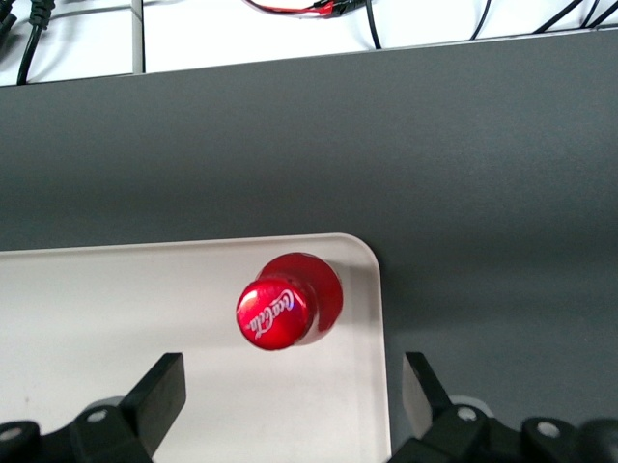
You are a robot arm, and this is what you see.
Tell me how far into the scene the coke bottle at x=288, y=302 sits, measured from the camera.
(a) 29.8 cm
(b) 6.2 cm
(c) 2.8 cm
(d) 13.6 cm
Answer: (d) 13.6 cm
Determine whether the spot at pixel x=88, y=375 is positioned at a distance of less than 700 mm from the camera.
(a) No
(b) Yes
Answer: (b) Yes
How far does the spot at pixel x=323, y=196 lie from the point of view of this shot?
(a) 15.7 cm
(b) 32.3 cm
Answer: (b) 32.3 cm
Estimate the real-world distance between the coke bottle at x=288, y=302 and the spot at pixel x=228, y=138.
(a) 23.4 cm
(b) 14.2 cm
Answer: (a) 23.4 cm
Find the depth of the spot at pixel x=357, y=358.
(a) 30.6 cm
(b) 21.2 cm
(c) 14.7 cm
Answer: (a) 30.6 cm
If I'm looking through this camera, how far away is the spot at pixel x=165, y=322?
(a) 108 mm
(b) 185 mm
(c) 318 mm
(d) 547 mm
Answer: (c) 318 mm
